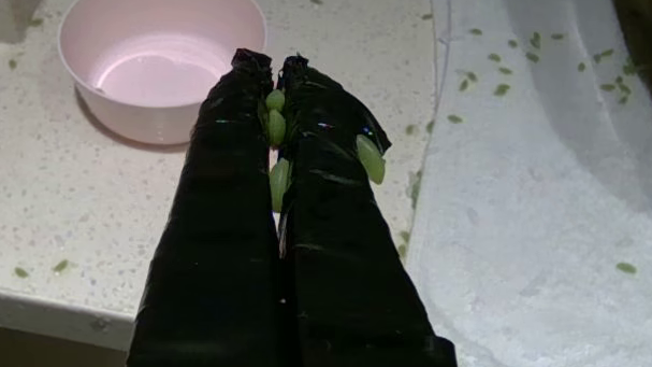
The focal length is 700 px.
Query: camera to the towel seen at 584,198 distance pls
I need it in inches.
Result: 16 inches
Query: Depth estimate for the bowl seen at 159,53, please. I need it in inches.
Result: 17 inches
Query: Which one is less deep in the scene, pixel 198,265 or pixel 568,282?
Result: pixel 198,265
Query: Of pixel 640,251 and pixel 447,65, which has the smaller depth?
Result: pixel 640,251
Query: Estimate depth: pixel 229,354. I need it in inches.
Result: 3 inches
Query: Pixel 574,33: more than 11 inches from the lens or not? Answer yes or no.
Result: yes
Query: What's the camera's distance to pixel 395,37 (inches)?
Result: 19 inches
